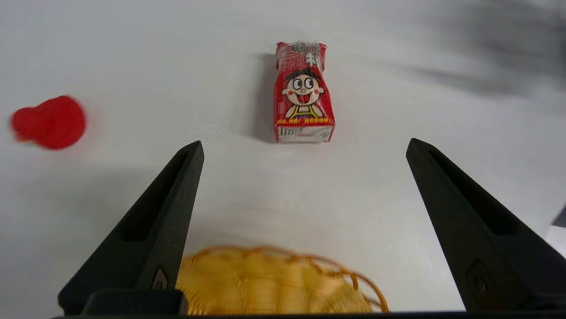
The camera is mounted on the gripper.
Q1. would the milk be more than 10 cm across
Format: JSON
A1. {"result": false}

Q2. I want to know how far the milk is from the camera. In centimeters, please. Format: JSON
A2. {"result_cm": 22.9}

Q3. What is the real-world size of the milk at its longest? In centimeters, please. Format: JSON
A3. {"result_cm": 8.9}

